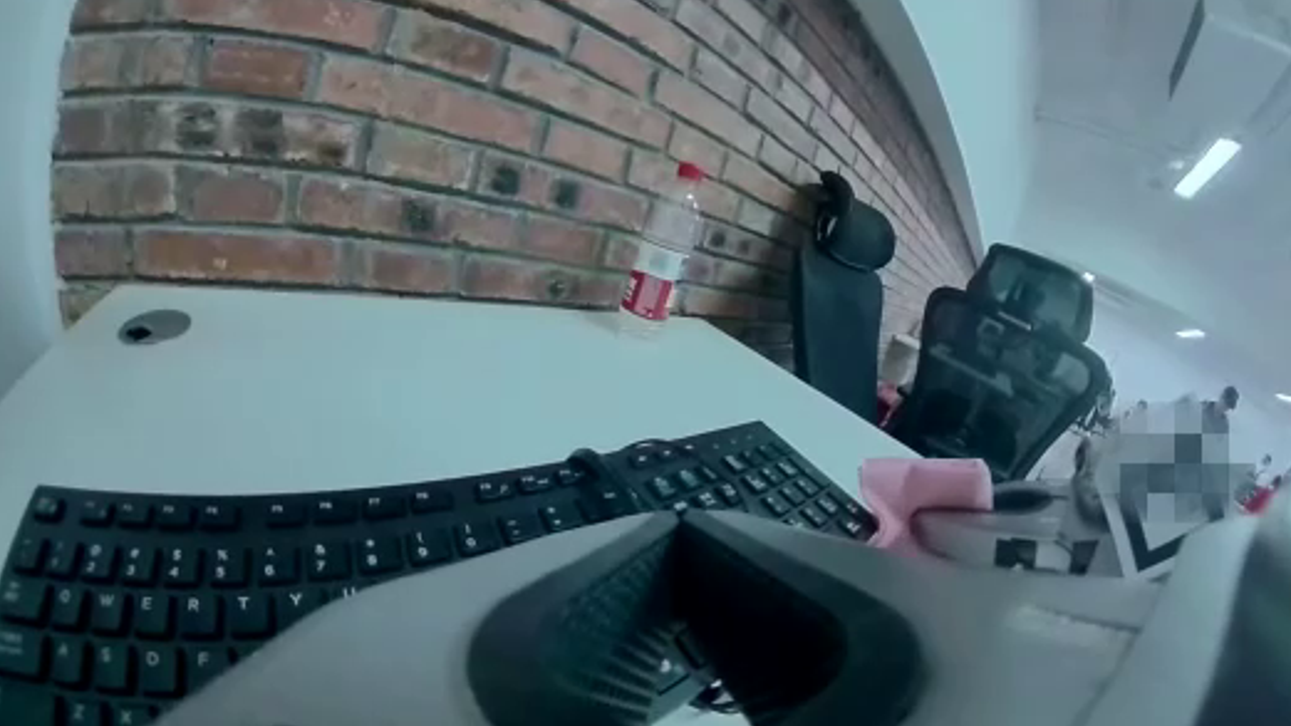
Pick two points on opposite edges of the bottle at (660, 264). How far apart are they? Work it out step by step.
True size ≈ 21.2 cm
Endpoints: (637, 333), (693, 166)
Apparent size = sqrt((693 - 637)^2 + (333 - 166)^2) = 176 px
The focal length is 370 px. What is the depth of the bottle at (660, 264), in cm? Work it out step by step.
Distance from the camera = focal length * true size / apparent size = 370 * 21.2 / 176 = 44.6 cm
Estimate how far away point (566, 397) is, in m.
0.298
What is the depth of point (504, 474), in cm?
16.7
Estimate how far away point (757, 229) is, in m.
0.693
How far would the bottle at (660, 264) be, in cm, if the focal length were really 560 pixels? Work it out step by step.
Distance from the camera = focal length * true size / apparent size = 560 * 21.2 / 176 = 67.5 cm
